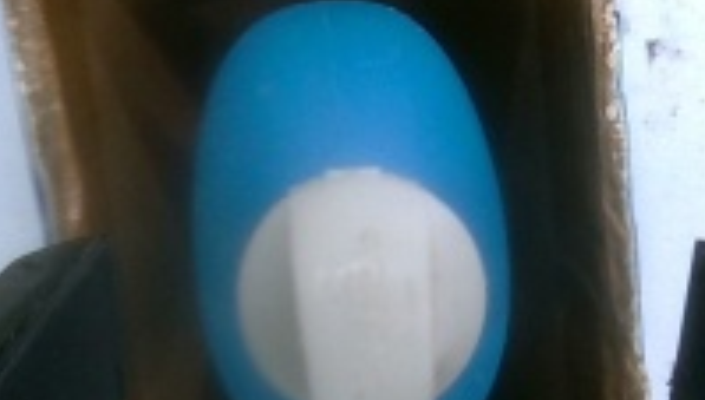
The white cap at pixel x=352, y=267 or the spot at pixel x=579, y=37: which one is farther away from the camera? the spot at pixel x=579, y=37
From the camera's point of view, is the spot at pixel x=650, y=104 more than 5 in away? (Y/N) Y
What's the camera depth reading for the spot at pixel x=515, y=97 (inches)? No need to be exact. 7 in
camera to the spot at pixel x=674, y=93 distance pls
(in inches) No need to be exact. 12 in
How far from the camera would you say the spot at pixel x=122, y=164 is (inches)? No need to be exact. 6 in
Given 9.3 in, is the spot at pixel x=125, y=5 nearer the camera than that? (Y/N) Y
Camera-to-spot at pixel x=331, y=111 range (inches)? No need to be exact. 5 in
